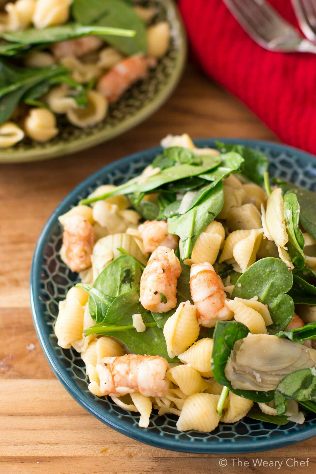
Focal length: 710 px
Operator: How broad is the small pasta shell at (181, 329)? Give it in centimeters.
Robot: 1.8 cm.
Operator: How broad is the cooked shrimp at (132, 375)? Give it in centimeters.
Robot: 2.0 cm.
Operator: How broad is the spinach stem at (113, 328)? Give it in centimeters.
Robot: 0.3 cm.
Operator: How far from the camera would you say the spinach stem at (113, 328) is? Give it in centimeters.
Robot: 39.3 cm.
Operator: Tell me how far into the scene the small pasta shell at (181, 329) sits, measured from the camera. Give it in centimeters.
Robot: 37.6 cm.
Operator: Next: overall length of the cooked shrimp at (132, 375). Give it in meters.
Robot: 0.035 m.
